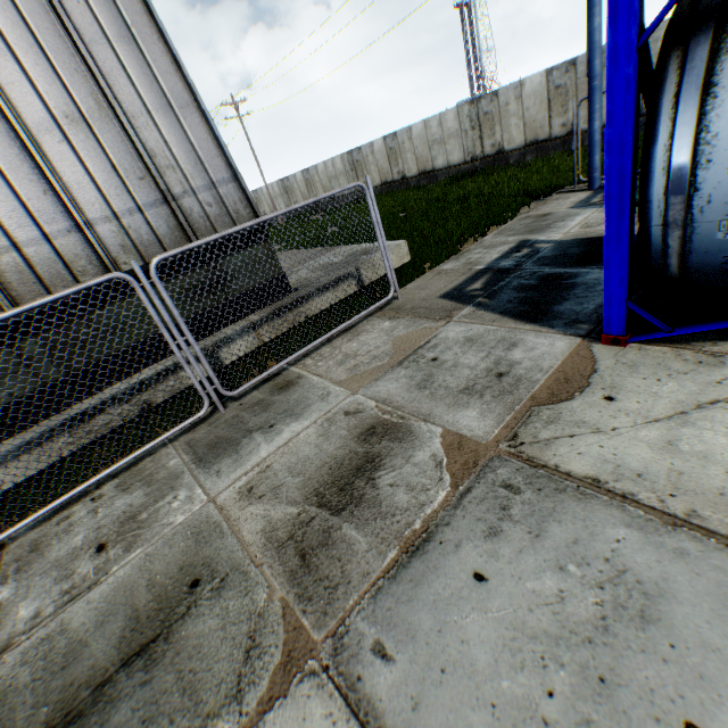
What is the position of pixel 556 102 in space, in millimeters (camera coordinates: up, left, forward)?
(12136, -8963, 16922)

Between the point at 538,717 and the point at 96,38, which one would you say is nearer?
the point at 538,717

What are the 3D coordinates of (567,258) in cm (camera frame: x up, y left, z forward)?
(181, -350, 627)

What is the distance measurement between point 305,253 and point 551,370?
9.77 meters

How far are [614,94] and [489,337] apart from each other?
8.61ft

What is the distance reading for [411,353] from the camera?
5.04 meters

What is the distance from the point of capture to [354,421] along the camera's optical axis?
407cm

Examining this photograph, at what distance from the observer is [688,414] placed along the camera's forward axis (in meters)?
2.85

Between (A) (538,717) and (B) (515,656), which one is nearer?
(A) (538,717)

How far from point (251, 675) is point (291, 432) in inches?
91.4

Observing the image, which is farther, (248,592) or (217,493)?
(217,493)

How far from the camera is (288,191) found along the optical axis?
36094 millimetres

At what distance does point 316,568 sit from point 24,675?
223 centimetres

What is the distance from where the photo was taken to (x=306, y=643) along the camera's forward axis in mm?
2248

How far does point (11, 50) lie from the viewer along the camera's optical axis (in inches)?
214

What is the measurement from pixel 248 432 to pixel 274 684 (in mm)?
2765

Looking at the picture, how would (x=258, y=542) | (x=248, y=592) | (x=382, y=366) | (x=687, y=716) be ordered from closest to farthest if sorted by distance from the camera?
(x=687, y=716)
(x=248, y=592)
(x=258, y=542)
(x=382, y=366)

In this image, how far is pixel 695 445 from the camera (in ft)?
8.55

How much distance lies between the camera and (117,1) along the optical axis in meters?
6.18

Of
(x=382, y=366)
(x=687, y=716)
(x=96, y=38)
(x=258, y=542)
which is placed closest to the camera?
(x=687, y=716)

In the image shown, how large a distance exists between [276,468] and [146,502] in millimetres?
1519

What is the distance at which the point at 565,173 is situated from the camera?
12.4m

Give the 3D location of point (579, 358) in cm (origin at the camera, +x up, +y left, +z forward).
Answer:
(5, -227, 384)
